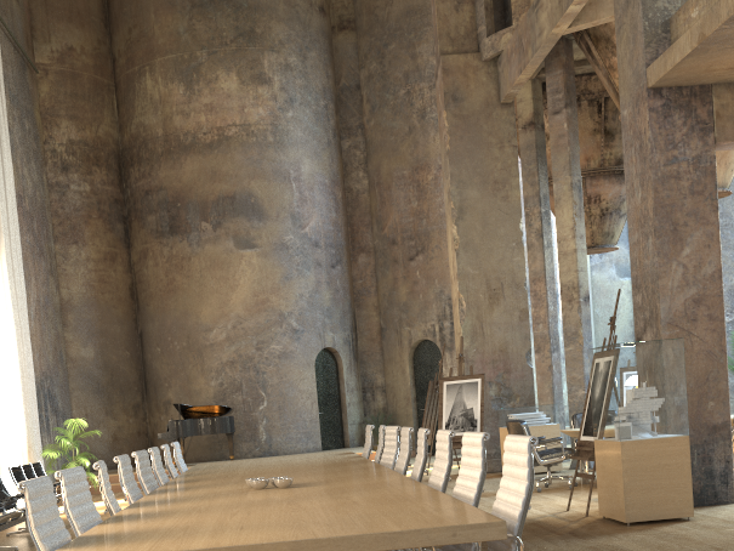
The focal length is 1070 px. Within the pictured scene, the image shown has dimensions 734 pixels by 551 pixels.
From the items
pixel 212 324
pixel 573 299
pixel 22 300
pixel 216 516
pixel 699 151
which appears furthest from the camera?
pixel 212 324

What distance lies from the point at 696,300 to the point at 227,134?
15.1 metres

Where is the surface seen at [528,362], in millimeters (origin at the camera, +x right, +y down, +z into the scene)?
(2545, 1362, 16975)

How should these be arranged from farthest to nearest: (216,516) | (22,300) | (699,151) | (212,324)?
(212,324), (22,300), (699,151), (216,516)

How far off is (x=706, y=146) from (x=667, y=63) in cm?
95

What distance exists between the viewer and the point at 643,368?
58.3m

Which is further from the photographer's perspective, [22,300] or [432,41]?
[432,41]

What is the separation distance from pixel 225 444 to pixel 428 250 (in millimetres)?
6188

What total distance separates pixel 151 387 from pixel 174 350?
129cm

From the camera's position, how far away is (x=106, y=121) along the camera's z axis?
24793 mm

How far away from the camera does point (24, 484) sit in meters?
3.82

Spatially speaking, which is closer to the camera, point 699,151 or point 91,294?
point 699,151

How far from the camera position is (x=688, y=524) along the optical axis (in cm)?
866

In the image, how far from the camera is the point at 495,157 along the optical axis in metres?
17.3

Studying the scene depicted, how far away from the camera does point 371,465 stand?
25.5 ft

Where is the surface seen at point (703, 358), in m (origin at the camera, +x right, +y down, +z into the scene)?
(3.12, 0.77, 10.05)

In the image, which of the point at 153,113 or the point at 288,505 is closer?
the point at 288,505

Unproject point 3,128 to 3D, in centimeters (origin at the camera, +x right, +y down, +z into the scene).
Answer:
(-622, -247, 1890)

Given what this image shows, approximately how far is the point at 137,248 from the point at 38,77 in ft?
13.2

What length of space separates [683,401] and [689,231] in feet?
162

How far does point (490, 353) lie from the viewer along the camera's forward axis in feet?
55.5

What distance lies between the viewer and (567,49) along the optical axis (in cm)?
1677

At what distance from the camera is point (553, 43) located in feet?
48.6
